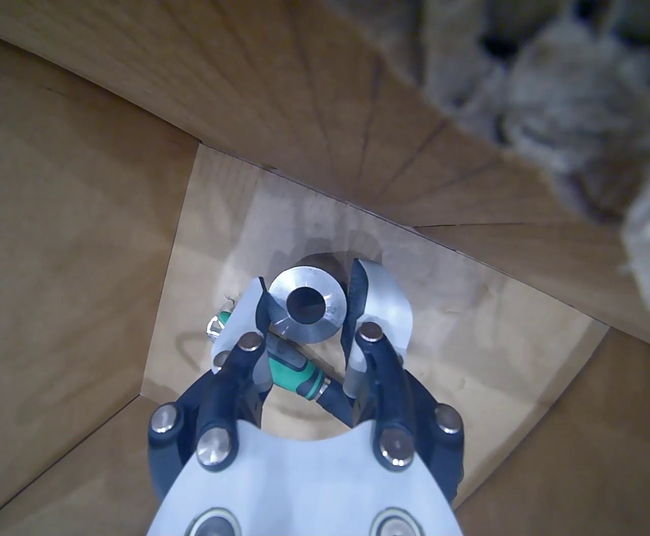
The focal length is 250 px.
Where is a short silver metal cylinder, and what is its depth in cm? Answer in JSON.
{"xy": [331, 303], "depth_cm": 10.9}
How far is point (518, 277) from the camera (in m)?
0.135
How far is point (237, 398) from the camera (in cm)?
7.1
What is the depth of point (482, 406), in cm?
16.8
